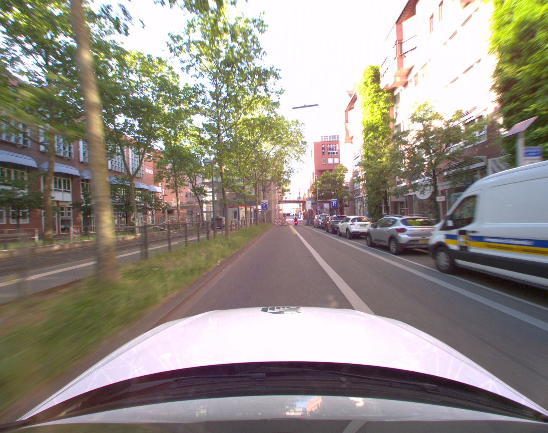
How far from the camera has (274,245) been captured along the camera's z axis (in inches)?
524

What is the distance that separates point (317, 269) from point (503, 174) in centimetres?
462

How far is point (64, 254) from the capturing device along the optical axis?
12.1m

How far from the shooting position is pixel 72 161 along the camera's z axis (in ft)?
111

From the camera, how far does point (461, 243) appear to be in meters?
5.55

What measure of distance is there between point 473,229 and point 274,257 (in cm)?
614

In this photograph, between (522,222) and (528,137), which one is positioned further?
(528,137)

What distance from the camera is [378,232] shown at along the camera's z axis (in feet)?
35.7

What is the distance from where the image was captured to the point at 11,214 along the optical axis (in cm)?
2602

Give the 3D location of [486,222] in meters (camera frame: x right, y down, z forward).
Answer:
(4.43, 0.12, 4.91)

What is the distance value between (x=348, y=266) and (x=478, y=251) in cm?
311

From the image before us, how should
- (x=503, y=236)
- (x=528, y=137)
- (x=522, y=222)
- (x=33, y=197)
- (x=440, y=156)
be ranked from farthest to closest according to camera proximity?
1. (x=33, y=197)
2. (x=440, y=156)
3. (x=528, y=137)
4. (x=503, y=236)
5. (x=522, y=222)

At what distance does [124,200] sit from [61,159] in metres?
9.61

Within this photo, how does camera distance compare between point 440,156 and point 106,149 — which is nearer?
point 106,149

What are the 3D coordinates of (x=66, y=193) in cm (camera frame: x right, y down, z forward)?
(-2723, -295, 3184)

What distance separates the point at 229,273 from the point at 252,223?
25.3 meters

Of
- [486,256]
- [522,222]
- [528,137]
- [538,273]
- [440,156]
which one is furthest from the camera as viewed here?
[440,156]

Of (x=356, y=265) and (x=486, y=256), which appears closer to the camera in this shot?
(x=486, y=256)

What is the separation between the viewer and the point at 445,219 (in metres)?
6.05

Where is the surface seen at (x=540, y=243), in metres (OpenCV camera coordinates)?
(4.34, 0.42, 3.81)

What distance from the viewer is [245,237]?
15.1 metres

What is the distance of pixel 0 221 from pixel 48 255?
70.7ft

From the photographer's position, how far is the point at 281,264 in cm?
772
